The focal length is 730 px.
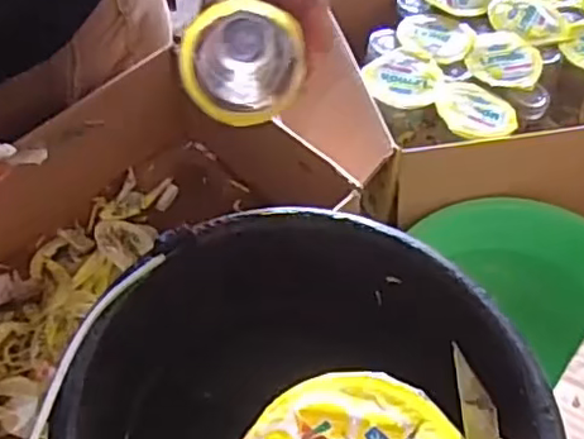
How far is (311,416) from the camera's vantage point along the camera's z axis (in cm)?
24.6

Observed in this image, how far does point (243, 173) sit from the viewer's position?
75.4cm

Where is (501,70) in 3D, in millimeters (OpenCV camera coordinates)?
(199, -143, 703)

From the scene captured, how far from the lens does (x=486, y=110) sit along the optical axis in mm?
667

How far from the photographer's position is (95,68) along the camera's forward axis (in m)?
0.684

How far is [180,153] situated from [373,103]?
0.718 feet

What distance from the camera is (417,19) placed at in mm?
747

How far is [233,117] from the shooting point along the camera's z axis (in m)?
0.461

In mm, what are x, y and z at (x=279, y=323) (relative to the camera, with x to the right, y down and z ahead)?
(-9, 71, 515)

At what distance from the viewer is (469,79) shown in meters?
0.704

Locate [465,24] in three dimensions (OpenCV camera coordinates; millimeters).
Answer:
(174, -197, 738)

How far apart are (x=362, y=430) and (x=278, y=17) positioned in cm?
27.0

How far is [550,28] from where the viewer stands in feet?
2.400

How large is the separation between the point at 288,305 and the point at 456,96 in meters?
0.285

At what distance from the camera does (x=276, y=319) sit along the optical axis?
20.21 inches
